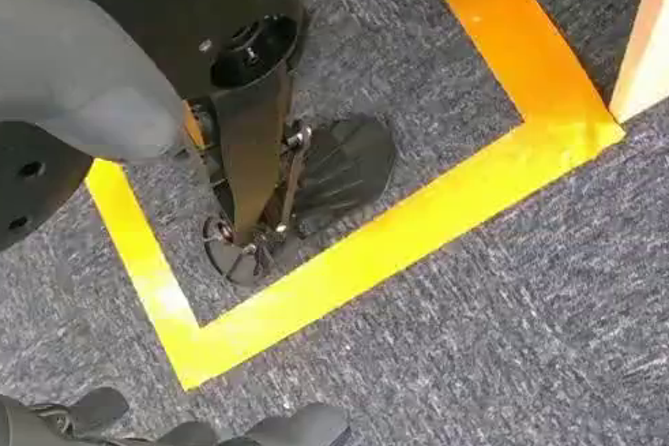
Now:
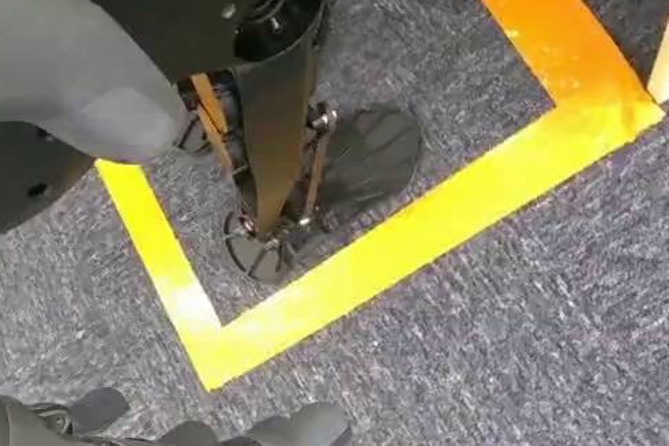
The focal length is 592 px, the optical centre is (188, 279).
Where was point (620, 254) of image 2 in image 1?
[581, 266]
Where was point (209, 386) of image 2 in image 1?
[186, 386]
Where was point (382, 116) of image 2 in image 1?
[358, 126]
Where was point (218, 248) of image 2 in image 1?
[197, 251]
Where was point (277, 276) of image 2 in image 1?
[254, 279]
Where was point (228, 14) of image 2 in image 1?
[204, 48]
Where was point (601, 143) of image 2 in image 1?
[565, 160]
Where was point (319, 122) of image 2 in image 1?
[294, 139]
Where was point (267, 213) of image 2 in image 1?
[245, 219]
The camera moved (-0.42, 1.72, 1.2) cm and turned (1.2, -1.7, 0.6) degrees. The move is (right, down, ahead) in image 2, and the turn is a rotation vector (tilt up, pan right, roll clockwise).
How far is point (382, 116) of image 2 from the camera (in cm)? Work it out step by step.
Match in image 1: (358, 126)
Lens distortion: small
Without the rotation = (358, 126) rotated by (-1.2, 1.7, -0.6) degrees = (375, 136)
Shift in y = 136 - 116 = 20 px
Pixels from centre = 136 - 279 = -143 px
Depth = (focal length · move down - pixels from centre · move ahead) / shift = (592 · 1.72 - (-143) · 1.2) / 20 = (1018.24 - (-171.6)) / 20 = 1189.84 / 20 = 59.5 cm
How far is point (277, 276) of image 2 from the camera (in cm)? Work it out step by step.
Match in image 1: (254, 279)
Lens distortion: small
Without the rotation = (254, 279) rotated by (-1.2, 1.7, -0.6) degrees = (272, 291)
Shift in y = 291 - 276 = 15 px
Pixels from centre = 291 - 279 = 12 px
Depth = (focal length · move down - pixels from centre · move ahead) / shift = (592 · 1.72 - 12 · 1.2) / 15 = (1018.24 - 14.4) / 15 = 1003.84 / 15 = 66.9 cm
